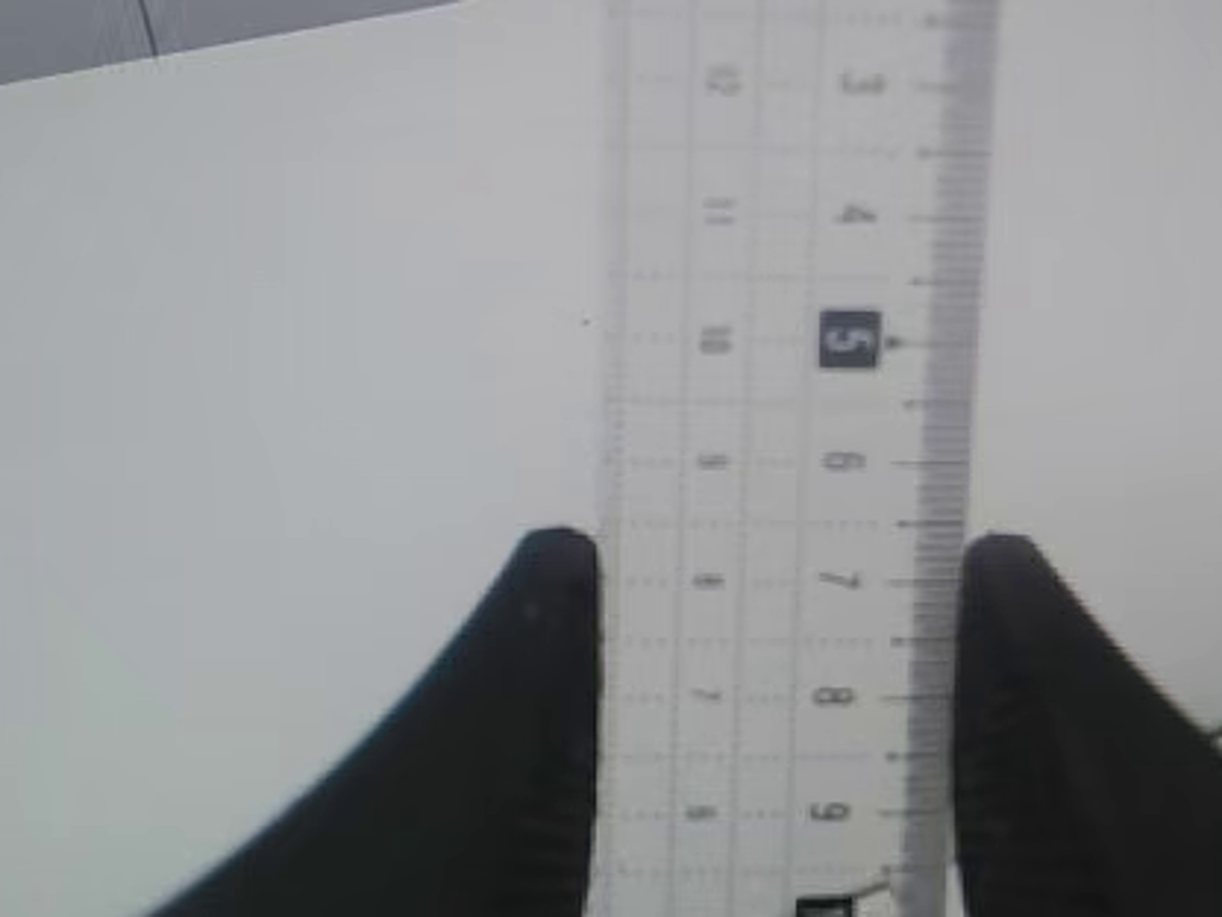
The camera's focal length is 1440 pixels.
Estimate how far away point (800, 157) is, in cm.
10.6
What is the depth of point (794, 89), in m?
0.106
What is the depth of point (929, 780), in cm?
11.5
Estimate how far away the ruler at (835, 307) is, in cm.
10.9
